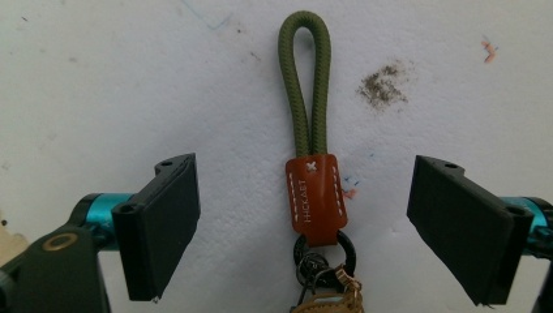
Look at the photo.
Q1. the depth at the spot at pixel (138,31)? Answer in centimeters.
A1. Roughly 14.2 centimeters.

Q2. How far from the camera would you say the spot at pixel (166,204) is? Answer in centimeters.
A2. Roughly 7.5 centimeters.

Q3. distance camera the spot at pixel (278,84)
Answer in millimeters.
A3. Roughly 139 millimeters.

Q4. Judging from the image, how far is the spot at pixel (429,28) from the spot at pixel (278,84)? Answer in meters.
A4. Roughly 0.080 meters.

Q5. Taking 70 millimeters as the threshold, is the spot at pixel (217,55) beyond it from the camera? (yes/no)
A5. Yes.

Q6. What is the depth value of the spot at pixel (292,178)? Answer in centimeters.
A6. Roughly 12.7 centimeters.

